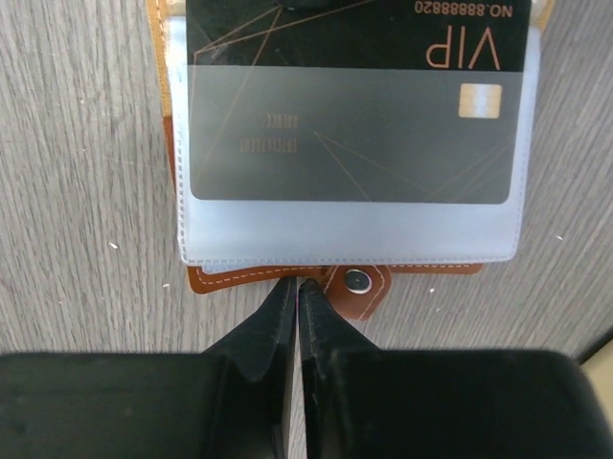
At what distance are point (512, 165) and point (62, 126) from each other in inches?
5.02

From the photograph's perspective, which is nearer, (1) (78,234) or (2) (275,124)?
(2) (275,124)

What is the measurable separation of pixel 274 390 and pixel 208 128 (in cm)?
6.6

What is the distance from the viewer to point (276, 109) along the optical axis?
0.344 ft

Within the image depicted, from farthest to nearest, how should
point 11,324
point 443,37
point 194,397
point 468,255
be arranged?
point 11,324 → point 468,255 → point 443,37 → point 194,397

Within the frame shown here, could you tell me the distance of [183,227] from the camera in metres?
0.12

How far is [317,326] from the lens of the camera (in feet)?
0.31

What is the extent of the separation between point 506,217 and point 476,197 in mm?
12

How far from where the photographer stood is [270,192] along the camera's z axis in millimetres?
114

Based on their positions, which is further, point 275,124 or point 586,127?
point 586,127

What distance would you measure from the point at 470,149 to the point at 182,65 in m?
0.08

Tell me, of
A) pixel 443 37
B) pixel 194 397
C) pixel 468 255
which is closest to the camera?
pixel 194 397

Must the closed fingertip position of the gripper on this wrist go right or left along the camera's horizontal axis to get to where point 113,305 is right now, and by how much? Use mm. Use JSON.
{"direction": "left", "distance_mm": 68}

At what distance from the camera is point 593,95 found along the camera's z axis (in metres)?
0.13

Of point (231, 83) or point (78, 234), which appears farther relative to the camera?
point (78, 234)

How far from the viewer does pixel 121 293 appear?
0.496 ft

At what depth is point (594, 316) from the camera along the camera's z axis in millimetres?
183

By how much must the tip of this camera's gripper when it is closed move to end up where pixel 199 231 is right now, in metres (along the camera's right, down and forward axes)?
(-0.026, -0.019, -0.031)

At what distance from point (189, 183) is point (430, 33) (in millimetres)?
72

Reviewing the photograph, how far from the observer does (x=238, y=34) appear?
9.7 cm

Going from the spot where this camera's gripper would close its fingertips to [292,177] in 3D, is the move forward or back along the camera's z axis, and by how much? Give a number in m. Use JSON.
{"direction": "back", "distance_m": 0.037}

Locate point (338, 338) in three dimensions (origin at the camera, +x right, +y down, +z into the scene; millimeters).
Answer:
(7, 23, 87)

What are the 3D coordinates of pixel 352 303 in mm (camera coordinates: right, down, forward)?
(16, 26, 142)

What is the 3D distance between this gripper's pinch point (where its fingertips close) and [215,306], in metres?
0.03

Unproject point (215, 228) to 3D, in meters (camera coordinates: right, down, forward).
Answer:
(-0.026, 0.000, 0.117)

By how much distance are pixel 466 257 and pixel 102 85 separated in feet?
0.38

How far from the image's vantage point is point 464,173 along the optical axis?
11.5 cm
